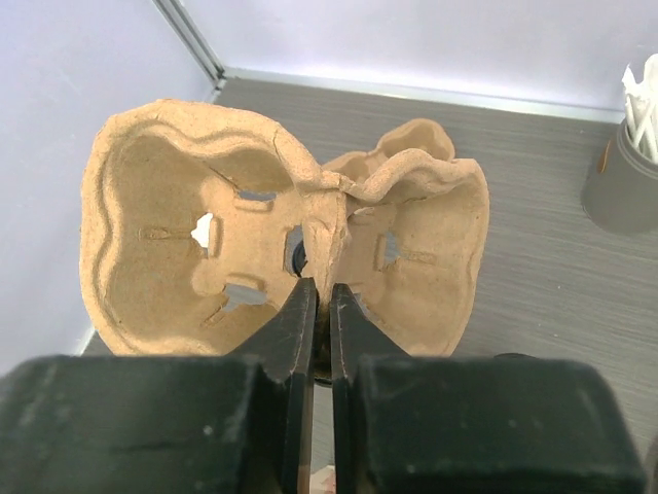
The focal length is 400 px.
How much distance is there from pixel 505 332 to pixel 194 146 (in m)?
0.494

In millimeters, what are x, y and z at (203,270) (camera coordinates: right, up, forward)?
(-61, -11, 193)

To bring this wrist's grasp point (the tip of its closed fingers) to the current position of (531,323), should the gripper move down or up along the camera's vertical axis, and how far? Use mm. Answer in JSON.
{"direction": "down", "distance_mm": 83}

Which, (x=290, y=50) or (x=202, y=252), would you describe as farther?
(x=290, y=50)

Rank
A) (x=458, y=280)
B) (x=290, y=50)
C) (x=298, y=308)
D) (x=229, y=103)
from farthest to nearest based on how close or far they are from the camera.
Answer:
(x=229, y=103)
(x=290, y=50)
(x=458, y=280)
(x=298, y=308)

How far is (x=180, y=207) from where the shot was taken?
0.602 ft

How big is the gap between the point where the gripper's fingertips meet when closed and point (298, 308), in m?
0.036

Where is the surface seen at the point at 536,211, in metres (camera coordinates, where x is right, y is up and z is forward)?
(0.294, 0.050, 0.573)

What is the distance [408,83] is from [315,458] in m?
0.620

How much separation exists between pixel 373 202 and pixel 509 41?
22.29 inches

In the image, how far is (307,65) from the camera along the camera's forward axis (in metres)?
0.769

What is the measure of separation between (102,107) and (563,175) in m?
0.748

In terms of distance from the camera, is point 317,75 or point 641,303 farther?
point 317,75

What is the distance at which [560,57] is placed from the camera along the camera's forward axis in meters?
0.563

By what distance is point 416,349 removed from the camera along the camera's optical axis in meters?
0.192

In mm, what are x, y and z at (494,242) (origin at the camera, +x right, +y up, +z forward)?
(233, 6, 572)

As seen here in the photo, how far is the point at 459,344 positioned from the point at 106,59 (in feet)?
2.340

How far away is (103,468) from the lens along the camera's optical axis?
0.092 feet

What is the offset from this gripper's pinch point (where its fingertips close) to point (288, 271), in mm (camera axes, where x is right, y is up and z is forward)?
(-16, 7, 30)

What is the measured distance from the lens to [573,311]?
1.687 feet

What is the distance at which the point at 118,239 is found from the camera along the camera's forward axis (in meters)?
0.162

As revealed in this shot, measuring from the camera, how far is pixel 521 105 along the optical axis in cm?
64.3

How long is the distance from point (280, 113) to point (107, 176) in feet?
2.120

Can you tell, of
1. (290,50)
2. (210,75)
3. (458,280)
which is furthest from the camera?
(210,75)

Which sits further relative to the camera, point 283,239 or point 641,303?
point 641,303

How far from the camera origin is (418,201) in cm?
19.4

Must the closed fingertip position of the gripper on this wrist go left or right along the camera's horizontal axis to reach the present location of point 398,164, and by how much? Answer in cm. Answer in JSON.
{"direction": "right", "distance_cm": 2.7}
